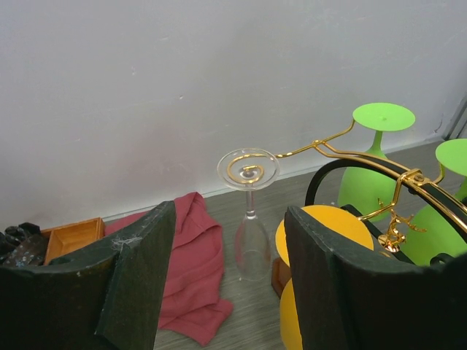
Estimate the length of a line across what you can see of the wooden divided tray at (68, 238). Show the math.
True size ≈ 9.7 cm
Edges: (48, 246), (103, 233)
Size in pixels = √((103 − 48)² + (246 − 233)²) = 57 px
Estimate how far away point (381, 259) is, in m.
0.079
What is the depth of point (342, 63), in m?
0.556
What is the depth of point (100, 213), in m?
0.621
